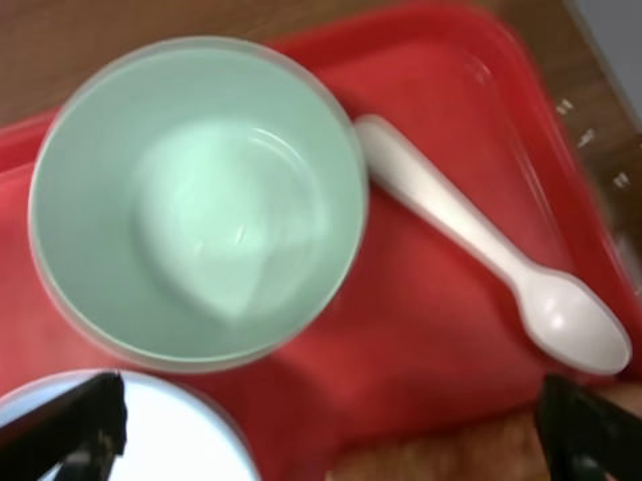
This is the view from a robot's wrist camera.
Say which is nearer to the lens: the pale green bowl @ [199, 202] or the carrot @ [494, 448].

The carrot.

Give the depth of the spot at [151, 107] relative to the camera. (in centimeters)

17.7 cm.

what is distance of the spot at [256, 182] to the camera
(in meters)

0.202 m.

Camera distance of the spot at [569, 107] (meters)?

0.214 m.

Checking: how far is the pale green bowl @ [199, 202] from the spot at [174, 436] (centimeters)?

10.1 cm.

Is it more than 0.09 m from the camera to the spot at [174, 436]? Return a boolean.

True

